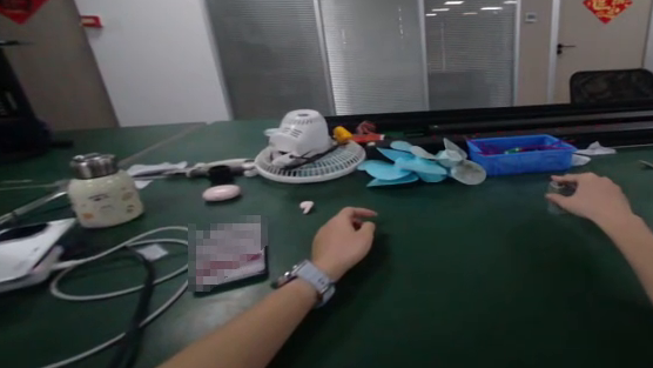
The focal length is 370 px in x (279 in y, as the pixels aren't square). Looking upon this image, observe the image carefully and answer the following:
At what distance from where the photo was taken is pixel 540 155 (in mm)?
642

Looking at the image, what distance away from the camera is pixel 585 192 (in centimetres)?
41.0

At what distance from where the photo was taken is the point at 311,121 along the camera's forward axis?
0.734 meters

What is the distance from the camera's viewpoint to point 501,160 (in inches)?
26.13

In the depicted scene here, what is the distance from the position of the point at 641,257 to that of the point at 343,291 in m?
0.304

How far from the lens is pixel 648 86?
1.334 meters

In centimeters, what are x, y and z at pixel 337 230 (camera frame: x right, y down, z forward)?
(1.7, 7.0, 48.0)

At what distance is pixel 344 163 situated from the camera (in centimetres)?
76.0

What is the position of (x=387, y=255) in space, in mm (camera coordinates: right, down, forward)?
(77, 113, 485)

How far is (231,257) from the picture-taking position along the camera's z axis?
499 mm

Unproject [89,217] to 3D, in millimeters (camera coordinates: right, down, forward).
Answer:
(-322, 50, 676)

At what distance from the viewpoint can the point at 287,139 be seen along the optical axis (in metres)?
0.720

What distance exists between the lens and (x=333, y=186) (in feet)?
2.463
